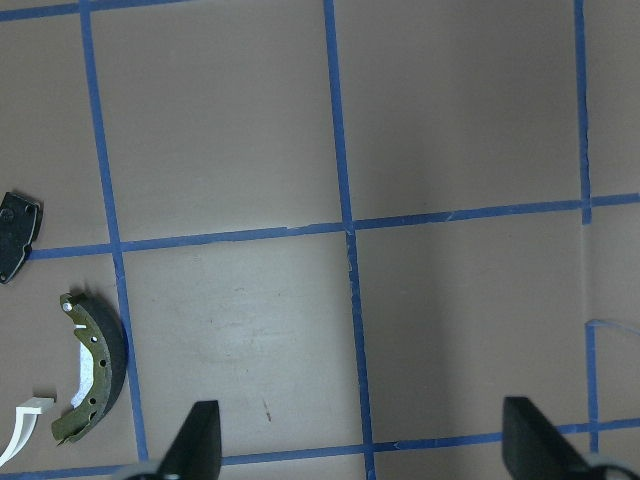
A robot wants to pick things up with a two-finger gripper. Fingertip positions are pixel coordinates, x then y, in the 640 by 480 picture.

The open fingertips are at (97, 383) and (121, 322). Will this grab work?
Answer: No

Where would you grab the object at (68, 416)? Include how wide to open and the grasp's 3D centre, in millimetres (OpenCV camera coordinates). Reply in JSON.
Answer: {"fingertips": [[89, 368], [133, 373]], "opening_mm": 47, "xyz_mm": [-219, 134, 481]}

